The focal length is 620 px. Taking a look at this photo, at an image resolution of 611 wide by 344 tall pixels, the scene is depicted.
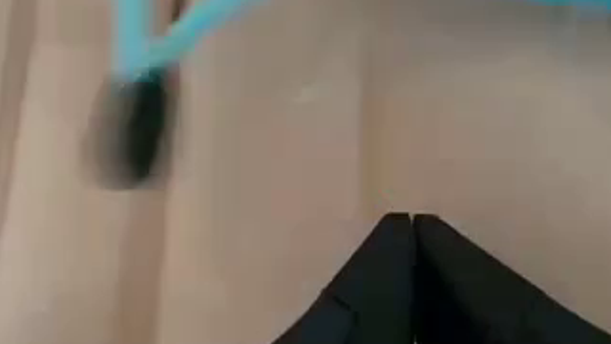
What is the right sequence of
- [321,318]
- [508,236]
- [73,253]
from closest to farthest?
[321,318] → [508,236] → [73,253]

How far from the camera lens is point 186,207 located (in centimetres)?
13.7

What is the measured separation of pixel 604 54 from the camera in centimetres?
11.3

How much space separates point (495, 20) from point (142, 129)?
82mm

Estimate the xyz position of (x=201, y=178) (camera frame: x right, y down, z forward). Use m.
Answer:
(-0.022, 0.001, 0.137)

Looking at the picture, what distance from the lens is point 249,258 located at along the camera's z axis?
0.425 feet

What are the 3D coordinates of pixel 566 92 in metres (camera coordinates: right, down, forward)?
(0.050, -0.015, 0.114)

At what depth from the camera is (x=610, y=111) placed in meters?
0.111

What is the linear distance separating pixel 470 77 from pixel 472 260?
0.050 metres

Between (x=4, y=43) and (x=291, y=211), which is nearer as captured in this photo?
(x=291, y=211)

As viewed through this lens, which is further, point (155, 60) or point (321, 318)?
point (155, 60)

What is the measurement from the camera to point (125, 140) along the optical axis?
14.6 cm

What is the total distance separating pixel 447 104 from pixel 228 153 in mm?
48

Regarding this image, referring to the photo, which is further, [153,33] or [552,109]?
[153,33]

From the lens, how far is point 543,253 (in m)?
0.110

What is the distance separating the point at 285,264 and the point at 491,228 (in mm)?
41

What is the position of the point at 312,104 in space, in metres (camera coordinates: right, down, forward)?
(0.002, -0.015, 0.132)

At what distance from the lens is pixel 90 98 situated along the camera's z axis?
6.00 inches

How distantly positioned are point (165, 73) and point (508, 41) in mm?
78

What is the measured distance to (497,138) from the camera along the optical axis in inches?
4.61

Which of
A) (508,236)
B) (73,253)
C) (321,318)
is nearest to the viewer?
(321,318)

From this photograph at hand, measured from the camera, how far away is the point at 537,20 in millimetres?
119

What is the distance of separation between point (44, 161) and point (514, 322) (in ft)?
0.402
